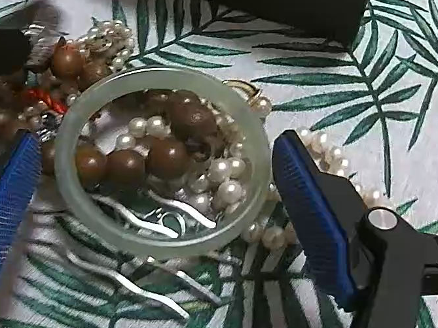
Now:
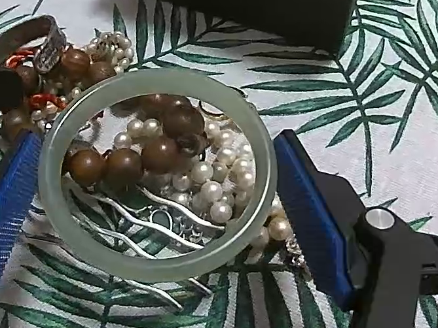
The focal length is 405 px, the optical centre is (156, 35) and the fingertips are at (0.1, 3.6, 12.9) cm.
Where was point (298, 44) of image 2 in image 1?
[309, 35]
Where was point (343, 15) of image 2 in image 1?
[359, 3]
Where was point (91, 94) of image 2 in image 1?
[95, 86]
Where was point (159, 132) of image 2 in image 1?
[166, 132]
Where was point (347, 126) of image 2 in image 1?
[363, 122]
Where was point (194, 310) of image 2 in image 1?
[207, 323]
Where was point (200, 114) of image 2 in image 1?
[211, 111]
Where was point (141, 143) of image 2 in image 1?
[146, 144]
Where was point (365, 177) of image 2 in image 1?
[384, 176]
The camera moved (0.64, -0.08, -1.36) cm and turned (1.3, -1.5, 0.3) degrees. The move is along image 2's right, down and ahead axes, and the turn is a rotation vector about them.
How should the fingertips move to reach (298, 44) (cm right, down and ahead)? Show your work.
Match in image 1: (309, 35)
Lens distortion: too large to triangulate
Depth ≈ 19.0 cm
Right of the camera ≈ 7.0 cm
Down from the camera ≈ 0.4 cm
Offset = (right, down, depth) - fingertips = (7.0, 0.4, 19.0) - (0.1, 3.6, 12.9) = (6.9, -3.2, 6.1) cm
If I closed now, would that point be between the fingertips? no
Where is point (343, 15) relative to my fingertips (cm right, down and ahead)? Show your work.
Match in image 1: (359, 3)
Lens distortion: too large to triangulate
Depth ≈ 16.3 cm
Right of the camera ≈ 8.2 cm
Down from the camera ≈ -0.9 cm
Offset = (right, down, depth) - fingertips = (8.2, -0.9, 16.3) - (0.1, 3.6, 12.9) = (8.1, -4.5, 3.4) cm
If I closed now, would that point be between the fingertips? no
